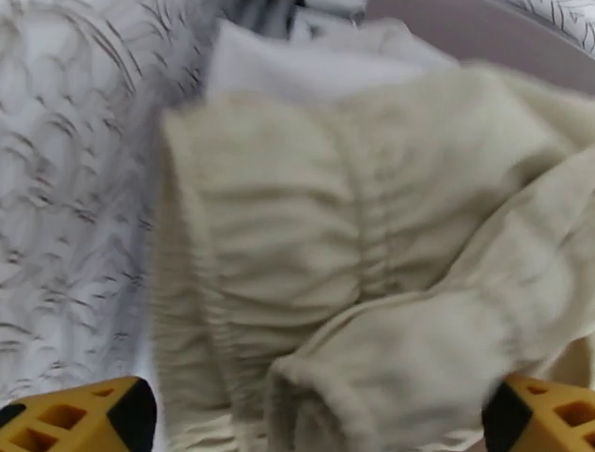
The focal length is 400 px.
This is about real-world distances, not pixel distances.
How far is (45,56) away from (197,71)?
0.378 feet

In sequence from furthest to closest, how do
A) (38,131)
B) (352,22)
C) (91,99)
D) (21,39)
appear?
(352,22) → (91,99) → (38,131) → (21,39)

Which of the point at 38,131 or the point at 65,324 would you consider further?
the point at 65,324

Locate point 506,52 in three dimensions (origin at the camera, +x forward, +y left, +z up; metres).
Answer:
(0.181, -0.117, 0.097)

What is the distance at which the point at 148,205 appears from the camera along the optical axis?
0.177m

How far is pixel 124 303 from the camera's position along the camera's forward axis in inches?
6.87

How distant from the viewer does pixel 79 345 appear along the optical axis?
0.453 feet

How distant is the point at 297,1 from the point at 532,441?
0.216 metres

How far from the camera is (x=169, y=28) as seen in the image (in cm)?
14.2

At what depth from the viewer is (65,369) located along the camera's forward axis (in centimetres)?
12.8

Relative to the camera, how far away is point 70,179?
11.0 centimetres

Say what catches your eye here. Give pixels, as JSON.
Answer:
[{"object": "white T-shirt", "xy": [322, 65]}]

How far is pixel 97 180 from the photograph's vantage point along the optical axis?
128 millimetres

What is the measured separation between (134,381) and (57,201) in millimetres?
60

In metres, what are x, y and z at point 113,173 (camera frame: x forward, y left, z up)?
(0.139, 0.071, 0.020)

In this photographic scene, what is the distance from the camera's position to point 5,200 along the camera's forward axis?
0.079 meters

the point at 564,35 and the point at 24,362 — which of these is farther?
the point at 564,35
